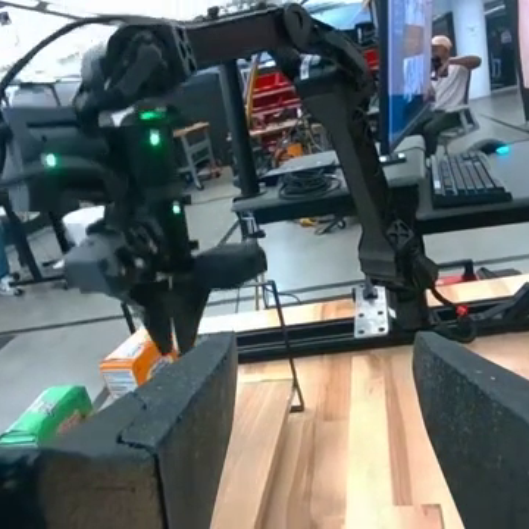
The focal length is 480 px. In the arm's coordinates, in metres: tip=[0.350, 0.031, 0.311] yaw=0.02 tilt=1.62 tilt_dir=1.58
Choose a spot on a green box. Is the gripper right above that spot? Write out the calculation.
Green box: pixel (62, 406)
Spot straight below the gripper: below the picture
Error right in the picture ~ -0.240 m
Error up in the picture ~ 0.264 m
Picture right, in the arm's axes = (cos(yaw), sin(yaw)) = (cos(0.02), sin(0.02)) = (1.000, 0.020)
Picture up, in the arm's axes = (-sin(yaw), cos(yaw)) = (-0.020, 1.000)
Move = error right * picture right + error up * picture up = -0.240 * (1.000, 0.020) + 0.264 * (-0.020, 1.000) = (-0.245, 0.259) m
Target = tip + move = (0.350, 0.031) + (-0.245, 0.259) = (0.105, 0.290) m
Distance to move = sqrt((-0.245)**2 + 0.259**2) = 0.357 m
Lined up (within 0.02 m)? 0.357 >= 0.02, so no
